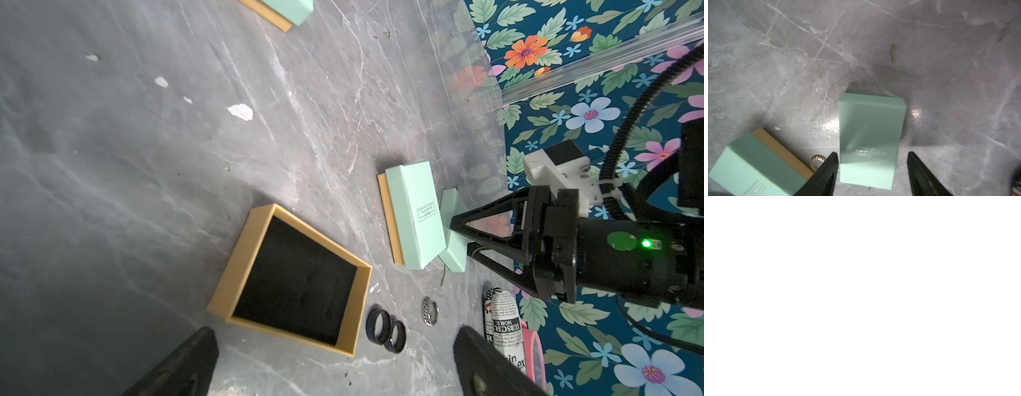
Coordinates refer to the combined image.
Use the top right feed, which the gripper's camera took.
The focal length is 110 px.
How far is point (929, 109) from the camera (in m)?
0.10
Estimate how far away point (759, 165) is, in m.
0.10
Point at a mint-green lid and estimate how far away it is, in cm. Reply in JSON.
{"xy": [870, 135], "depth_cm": 8.7}
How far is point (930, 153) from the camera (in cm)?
10.7
